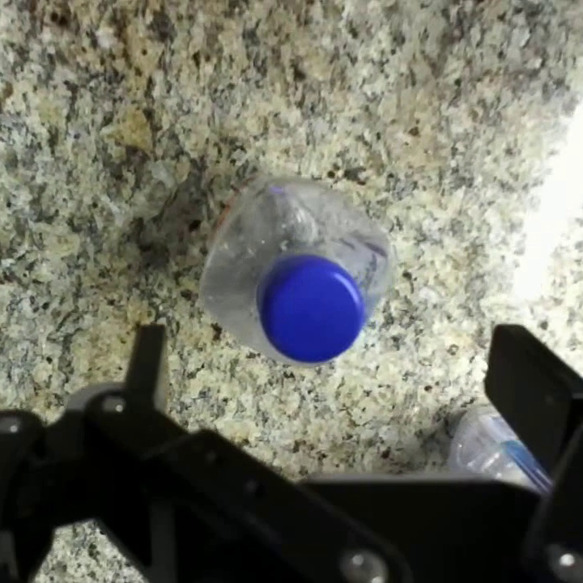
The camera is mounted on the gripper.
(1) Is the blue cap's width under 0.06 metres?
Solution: Yes
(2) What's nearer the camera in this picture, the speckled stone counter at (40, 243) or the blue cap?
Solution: The blue cap
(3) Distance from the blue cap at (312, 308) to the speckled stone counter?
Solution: 0.226 metres
